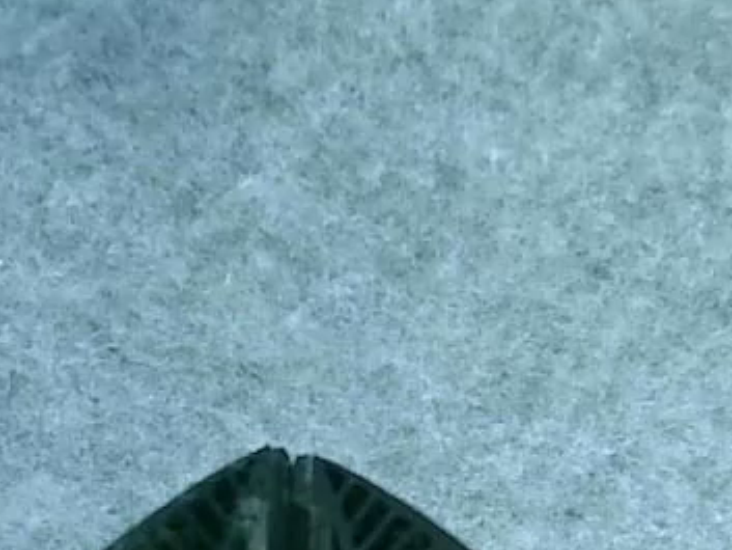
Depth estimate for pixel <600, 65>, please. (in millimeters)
177
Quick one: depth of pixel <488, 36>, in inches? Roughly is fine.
7
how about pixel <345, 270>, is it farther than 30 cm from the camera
No
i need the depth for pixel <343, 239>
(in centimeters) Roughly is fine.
18
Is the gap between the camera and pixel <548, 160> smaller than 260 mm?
Yes
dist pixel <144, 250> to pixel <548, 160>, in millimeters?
80
